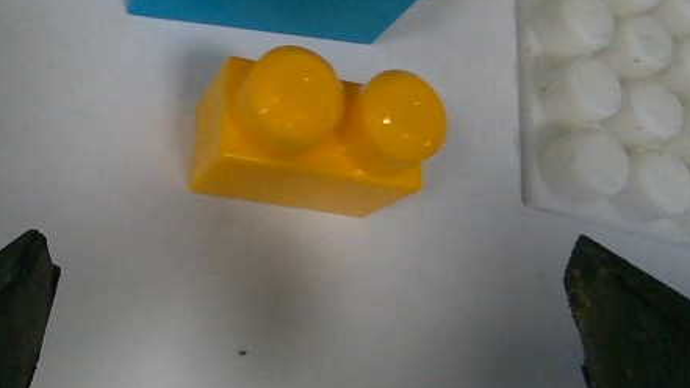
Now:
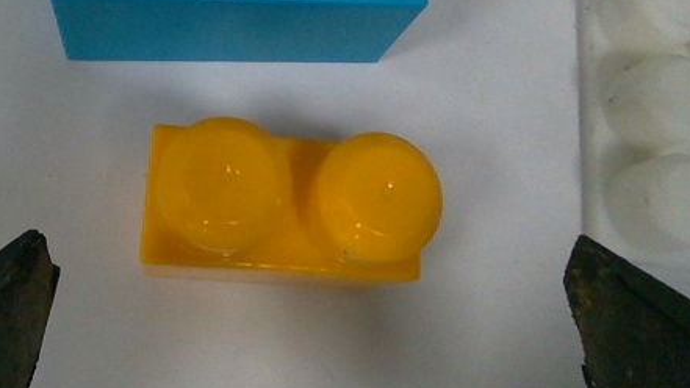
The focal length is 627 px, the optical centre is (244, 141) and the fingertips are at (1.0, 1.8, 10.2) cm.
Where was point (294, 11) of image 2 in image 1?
out of view
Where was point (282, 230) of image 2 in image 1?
[327, 142]
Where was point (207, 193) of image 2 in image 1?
[291, 96]
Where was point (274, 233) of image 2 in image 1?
[321, 144]
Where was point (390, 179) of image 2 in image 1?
[415, 99]
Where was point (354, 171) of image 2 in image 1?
[389, 92]
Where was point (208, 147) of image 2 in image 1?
[289, 63]
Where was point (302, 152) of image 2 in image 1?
[344, 83]
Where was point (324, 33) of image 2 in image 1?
[342, 11]
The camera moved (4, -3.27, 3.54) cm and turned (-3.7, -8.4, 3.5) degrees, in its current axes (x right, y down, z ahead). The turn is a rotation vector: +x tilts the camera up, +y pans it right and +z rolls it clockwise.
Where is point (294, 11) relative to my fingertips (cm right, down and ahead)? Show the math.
Match in image 1: out of view, so can't triangulate
Depth ≈ 16.1 cm
Right of the camera = (x - centre x) · depth / focal length = (294 - 244) · 16.1 / 627 = 1.3 cm
Down from the camera = (y - centre y) · depth / focal length = (11 - 141) · 16.1 / 627 = -3.3 cm
Offset = (right, down, depth) - fingertips = (1.3, -3.3, 16.1) - (1.0, 1.8, 10.2) = (0.3, -5.1, 5.9) cm
Between the fingers? no
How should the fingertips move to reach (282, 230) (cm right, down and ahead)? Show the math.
Match in image 1: (327, 142)
Lens distortion: small
Corrected for the turn = (327, 142) rotated by (3.7, 8.4, -3.5) degrees = (422, 93)
Disparity in x = 422 - 282 = 140 px
Pixels from centre = 422 - 244 = 178 px
Depth = (focal length · move right - pixels from centre · move ahead) / disparity = (627 · 4 - 178 · 3.54) / 140 = (2508 - 630.12) / 140 = 1877.88 / 140 = 13.4 cm
Right of the camera = (x - centre x) · depth / focal length = (282 - 244) · 13.4 / 627 = 0.8 cm
Down from the camera = (y - centre y) · depth / focal length = (230 - 141) · 13.4 / 627 = 1.9 cm
Offset = (right, down, depth) - fingertips = (0.8, 1.9, 13.4) - (1.0, 1.8, 10.2) = (-0.2, 0.1, 3.2) cm
Between the fingers? no
